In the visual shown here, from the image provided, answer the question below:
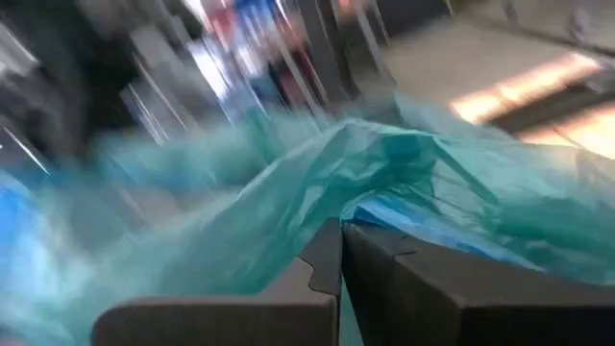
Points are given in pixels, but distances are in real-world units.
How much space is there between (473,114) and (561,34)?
8.144 ft

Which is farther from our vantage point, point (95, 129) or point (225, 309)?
point (95, 129)

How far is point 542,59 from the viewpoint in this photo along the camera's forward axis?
216.5 cm

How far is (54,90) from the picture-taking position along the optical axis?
207 millimetres

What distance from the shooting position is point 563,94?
0.49 metres

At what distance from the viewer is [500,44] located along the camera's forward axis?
8.767ft

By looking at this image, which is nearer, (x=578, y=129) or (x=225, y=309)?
(x=225, y=309)

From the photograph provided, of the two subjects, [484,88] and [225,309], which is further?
[484,88]

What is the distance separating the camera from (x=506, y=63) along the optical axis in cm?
236.5

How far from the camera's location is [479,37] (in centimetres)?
303.4

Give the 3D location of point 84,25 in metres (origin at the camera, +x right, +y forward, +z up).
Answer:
(-0.146, 0.201, 0.097)

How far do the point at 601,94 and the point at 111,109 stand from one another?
0.62 meters

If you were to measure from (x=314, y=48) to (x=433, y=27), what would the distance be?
4.05 meters

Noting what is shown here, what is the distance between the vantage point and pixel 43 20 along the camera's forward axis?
194 millimetres

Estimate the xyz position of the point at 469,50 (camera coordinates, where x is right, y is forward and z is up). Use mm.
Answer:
(1510, 2902, 1169)

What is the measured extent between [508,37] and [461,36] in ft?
2.14

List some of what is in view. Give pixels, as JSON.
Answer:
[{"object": "blue drawstring band", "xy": [432, 235]}]

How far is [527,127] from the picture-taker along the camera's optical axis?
48.9cm
